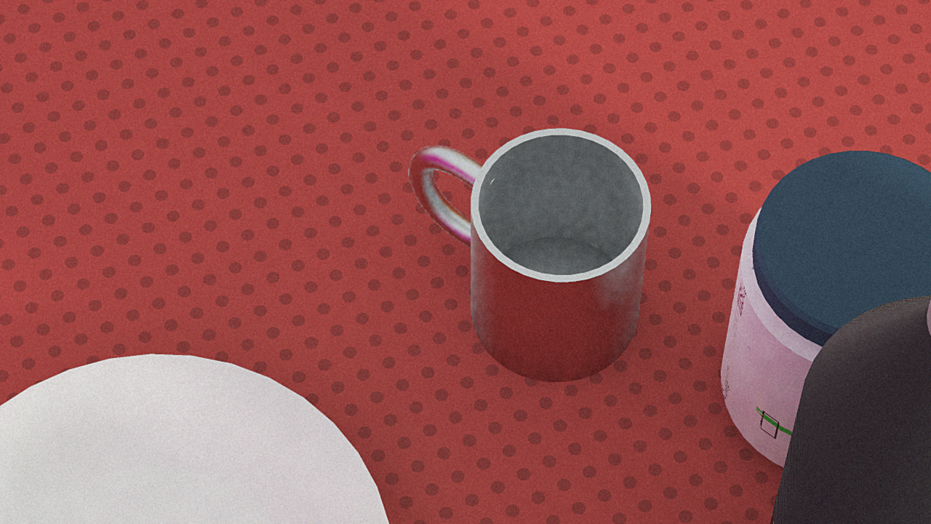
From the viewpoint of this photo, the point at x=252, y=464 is 40.4 inches away.
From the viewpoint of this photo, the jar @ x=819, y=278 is 37.2 inches away.
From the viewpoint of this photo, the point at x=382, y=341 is 41.9 inches away.
